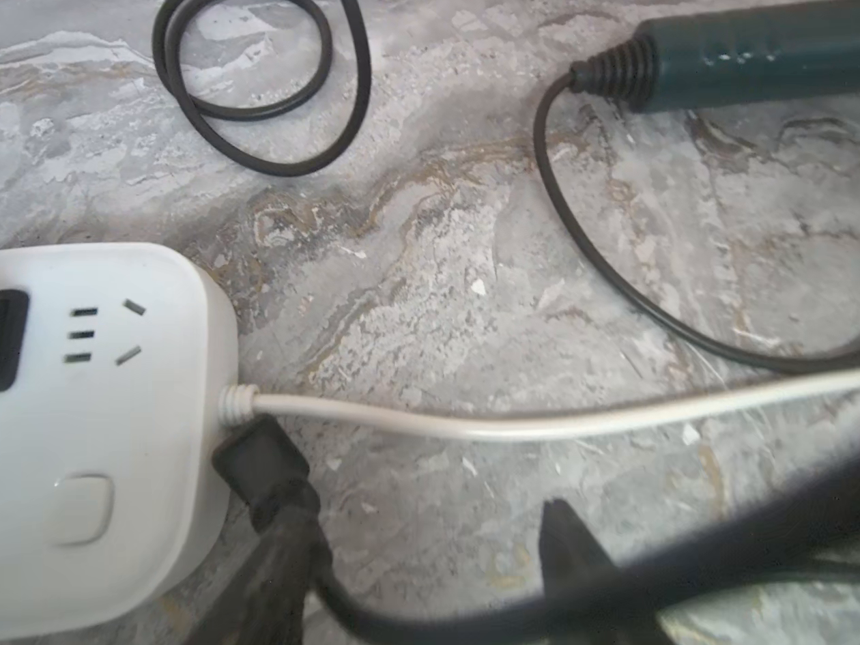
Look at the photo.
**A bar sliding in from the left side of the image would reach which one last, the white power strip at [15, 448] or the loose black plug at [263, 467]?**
The loose black plug.

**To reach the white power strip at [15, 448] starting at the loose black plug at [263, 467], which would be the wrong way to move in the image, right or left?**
Right.

